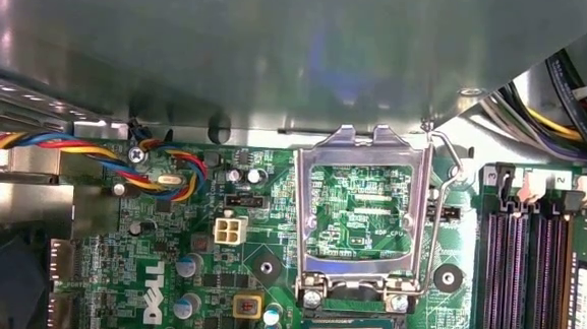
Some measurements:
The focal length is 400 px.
The small white connector located at (x=229, y=227) is approximately 12 millimeters in width.
